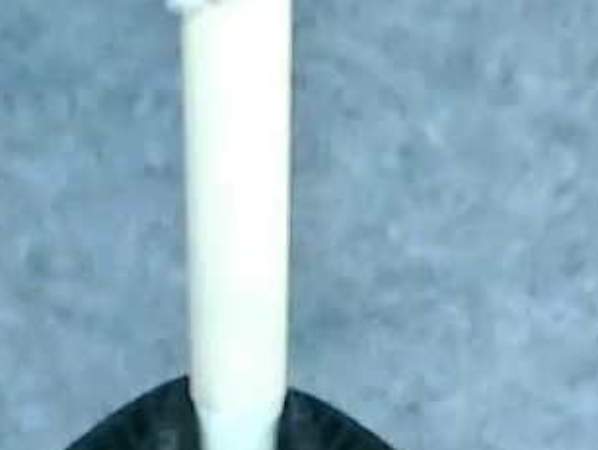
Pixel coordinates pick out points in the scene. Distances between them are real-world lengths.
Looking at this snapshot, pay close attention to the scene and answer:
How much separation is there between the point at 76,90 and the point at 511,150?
0.066 meters

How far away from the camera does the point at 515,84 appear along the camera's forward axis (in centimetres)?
12.8

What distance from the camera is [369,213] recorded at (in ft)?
0.464

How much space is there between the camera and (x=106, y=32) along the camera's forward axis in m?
0.126

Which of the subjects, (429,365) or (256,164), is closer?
(256,164)

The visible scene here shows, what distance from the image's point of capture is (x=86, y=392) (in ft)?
0.552

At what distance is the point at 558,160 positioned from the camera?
0.134 meters

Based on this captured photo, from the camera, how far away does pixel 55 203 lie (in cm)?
14.3

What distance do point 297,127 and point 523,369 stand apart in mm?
64

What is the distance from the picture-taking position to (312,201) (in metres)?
0.141

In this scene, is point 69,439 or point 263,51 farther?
point 69,439

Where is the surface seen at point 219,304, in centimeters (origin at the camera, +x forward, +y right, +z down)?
(11.4, -1.0, 1.0)

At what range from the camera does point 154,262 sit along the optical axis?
149 mm

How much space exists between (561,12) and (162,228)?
70mm

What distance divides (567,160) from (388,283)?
0.117 feet

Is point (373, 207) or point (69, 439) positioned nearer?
point (373, 207)

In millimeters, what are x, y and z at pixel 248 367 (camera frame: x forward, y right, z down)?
(118, -7, 19)
